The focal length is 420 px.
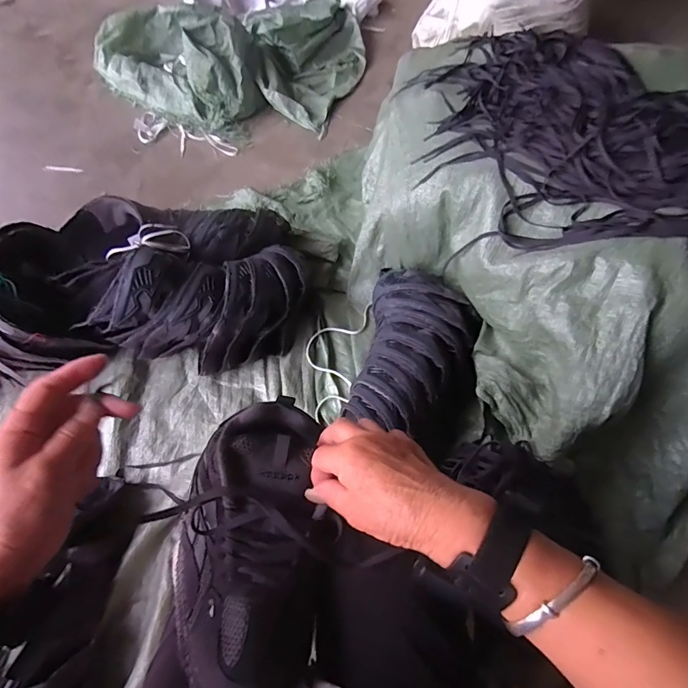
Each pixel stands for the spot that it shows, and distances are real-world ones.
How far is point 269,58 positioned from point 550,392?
1199 mm

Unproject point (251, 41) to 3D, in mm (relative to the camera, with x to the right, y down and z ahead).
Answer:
(-280, -900, 1302)

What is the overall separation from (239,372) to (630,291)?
2.223ft

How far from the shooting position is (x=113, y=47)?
1.343m

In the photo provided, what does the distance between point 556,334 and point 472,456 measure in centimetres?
22.7

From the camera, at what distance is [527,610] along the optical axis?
23.2 cm

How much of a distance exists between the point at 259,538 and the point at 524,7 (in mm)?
1379

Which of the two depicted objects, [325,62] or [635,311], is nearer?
[635,311]

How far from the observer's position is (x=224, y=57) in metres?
1.168

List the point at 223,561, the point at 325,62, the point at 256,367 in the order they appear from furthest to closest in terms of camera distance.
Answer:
the point at 325,62, the point at 256,367, the point at 223,561

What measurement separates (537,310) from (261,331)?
0.483 meters

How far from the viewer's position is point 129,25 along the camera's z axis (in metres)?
1.335

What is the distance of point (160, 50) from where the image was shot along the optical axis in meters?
1.412

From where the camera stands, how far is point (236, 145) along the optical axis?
1217 millimetres

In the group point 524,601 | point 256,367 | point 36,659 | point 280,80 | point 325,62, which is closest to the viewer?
point 524,601

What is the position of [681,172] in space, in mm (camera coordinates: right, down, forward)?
(470, -238, 625)

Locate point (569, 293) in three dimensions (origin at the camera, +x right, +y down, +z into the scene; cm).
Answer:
(32.9, -7.2, 63.8)

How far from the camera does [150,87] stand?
4.110ft

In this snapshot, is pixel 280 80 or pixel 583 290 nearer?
pixel 583 290

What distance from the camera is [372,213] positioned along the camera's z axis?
0.856m

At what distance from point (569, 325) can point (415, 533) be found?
0.478 m

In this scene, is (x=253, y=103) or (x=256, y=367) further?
(x=253, y=103)

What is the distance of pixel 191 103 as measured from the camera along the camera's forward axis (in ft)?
4.028
